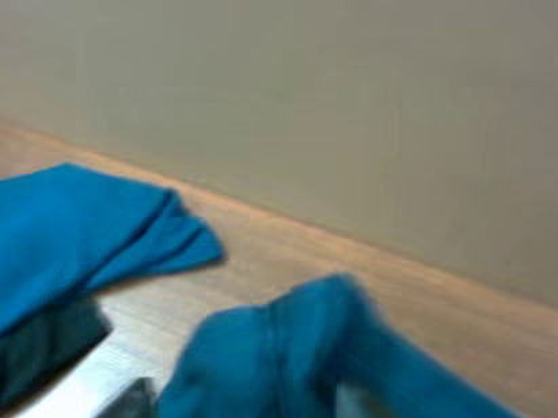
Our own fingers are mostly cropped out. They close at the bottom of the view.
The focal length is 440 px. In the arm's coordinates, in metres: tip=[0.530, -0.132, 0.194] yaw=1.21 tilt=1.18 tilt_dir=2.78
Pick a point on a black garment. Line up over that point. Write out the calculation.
Black garment: pixel (27, 354)
Spot straight below the gripper: below the picture
Offset right in the picture ~ -0.152 m
Offset up in the picture ~ 0.104 m
Picture right, in the arm's axes = (cos(yaw), sin(yaw)) = (cos(1.21), sin(1.21)) = (0.353, 0.936)
Picture up, in the arm's axes = (-sin(yaw), cos(yaw)) = (-0.936, 0.353)
Move = offset right * picture right + offset up * picture up = -0.152 * (0.353, 0.936) + 0.104 * (-0.936, 0.353) = (-0.151, -0.106) m
New position = tip + move = (0.530, -0.132) + (-0.151, -0.106) = (0.379, -0.238) m
Length of the move = sqrt((-0.151)**2 + (-0.106)**2) = 0.184 m
Lined up already (within 0.02 m)? 0.184 >= 0.02, so no
